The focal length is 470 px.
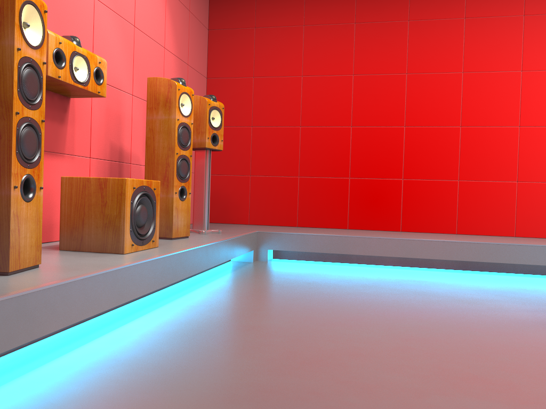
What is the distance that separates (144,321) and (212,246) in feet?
3.12

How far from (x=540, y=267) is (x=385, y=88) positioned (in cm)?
207

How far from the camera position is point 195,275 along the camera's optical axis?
3.19 meters

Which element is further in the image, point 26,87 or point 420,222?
point 420,222

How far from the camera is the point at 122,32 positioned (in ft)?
10.8

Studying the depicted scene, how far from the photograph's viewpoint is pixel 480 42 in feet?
14.2

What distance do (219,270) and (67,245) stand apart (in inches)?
51.2

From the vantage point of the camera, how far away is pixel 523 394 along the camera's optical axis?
1355 millimetres

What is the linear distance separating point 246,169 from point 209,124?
1328 millimetres

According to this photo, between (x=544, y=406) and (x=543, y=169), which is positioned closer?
(x=544, y=406)

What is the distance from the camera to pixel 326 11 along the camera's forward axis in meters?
4.63

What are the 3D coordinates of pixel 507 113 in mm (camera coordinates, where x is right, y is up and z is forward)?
(2125, 824, 4287)

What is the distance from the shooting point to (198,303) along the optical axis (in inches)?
92.6

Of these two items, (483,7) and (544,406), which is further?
(483,7)

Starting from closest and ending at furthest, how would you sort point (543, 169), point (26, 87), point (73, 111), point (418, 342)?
point (26, 87), point (418, 342), point (73, 111), point (543, 169)

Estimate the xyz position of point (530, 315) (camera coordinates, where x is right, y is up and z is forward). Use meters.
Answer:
(1.27, -0.55, 2.33)

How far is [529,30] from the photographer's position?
424cm

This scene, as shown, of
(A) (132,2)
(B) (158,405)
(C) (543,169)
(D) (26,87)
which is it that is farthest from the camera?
(C) (543,169)

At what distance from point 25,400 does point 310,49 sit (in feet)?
13.5

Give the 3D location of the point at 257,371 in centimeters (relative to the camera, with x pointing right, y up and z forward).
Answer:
(-5, -52, 147)

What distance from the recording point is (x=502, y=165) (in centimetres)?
430

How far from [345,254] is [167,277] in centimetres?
208

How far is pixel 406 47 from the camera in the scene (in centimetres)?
447
